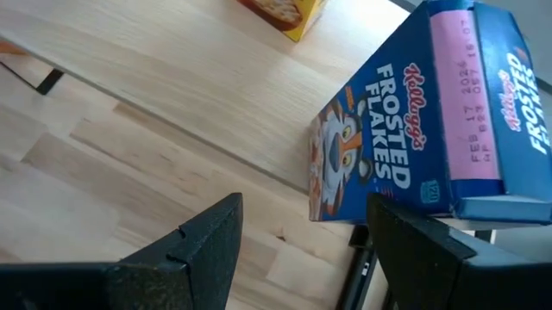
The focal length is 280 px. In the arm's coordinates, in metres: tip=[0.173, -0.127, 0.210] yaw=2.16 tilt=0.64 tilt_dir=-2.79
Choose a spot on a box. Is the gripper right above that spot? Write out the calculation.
Box: pixel (429, 133)
Spot straight below the gripper: (257, 222)
Offset right in the image ≈ 0.031 m
Offset up in the image ≈ 0.020 m
Image right, in the arm's axes = (cos(yaw), sin(yaw)) = (cos(2.16), sin(2.16)) = (-0.556, 0.831)
Image up, in the arm's axes = (-sin(yaw), cos(yaw)) = (-0.831, -0.556)
Move = offset right × image right + offset up × image up = 0.031 × (-0.556, 0.831) + 0.020 × (-0.831, -0.556) = (-0.034, 0.015) m
Target = tip + move = (0.173, -0.127) + (-0.034, 0.015) = (0.139, -0.112) m
Distance to move = √((-0.034)² + 0.015²) = 0.037 m
Lined up (within 0.02 m)? 0.037 ≥ 0.02, so no
